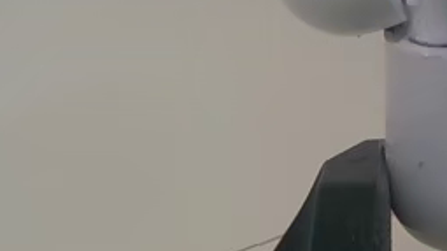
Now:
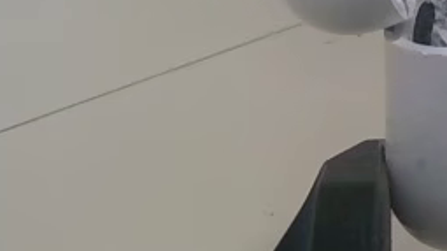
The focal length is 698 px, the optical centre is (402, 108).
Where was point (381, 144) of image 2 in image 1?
on the gripper
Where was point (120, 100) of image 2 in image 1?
out of view
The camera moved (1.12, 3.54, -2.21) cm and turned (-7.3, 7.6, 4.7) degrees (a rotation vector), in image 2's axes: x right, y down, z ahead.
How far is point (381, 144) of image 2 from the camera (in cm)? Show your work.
Same point in image 1: it moves with the camera, so can't triangulate
Estimated depth ≈ 9.3 cm
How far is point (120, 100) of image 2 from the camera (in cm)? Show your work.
Same point in image 1: out of view, so can't triangulate
Estimated depth ≈ 27.0 cm
